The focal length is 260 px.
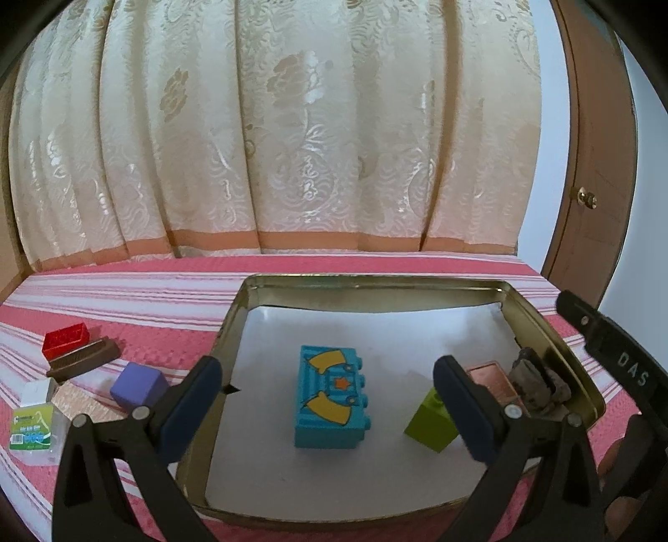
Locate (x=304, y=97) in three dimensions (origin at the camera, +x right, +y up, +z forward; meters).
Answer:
(-0.029, 0.249, 0.270)

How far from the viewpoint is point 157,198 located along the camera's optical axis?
0.322m

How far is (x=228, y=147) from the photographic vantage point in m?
0.288

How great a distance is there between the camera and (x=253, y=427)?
14.4 centimetres

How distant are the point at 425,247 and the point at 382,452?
1.212ft

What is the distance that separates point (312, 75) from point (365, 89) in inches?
3.18

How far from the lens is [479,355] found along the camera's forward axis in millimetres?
208

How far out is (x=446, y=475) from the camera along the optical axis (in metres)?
0.116

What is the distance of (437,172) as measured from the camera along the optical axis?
349 millimetres

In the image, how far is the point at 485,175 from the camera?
351 mm

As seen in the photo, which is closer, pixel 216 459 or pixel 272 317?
pixel 216 459

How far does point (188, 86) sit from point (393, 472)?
0.459 metres

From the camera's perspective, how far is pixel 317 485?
0.115 metres

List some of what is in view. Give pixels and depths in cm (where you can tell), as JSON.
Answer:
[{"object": "lime green brick", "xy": [430, 421], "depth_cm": 12.8}, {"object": "brown bar", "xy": [84, 363]}, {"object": "gold metal tin", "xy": [234, 317], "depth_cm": 19.1}, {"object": "grey rock", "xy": [539, 384]}, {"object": "white block", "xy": [38, 392]}, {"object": "pink striped cloth", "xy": [125, 300], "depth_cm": 26.2}]

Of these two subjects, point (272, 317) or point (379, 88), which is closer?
point (272, 317)

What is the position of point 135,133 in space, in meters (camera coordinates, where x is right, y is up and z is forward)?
(-0.276, 0.221, 0.241)

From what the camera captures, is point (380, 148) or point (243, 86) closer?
point (243, 86)

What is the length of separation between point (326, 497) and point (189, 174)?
402 millimetres
